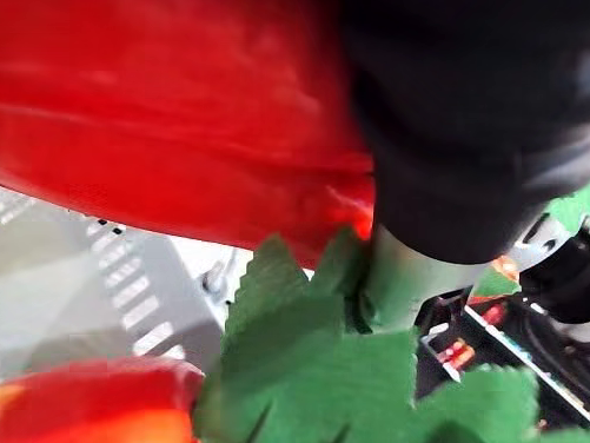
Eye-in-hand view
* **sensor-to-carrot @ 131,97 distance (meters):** 0.070
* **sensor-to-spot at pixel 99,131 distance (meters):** 0.078
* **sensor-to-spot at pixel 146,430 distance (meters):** 0.075
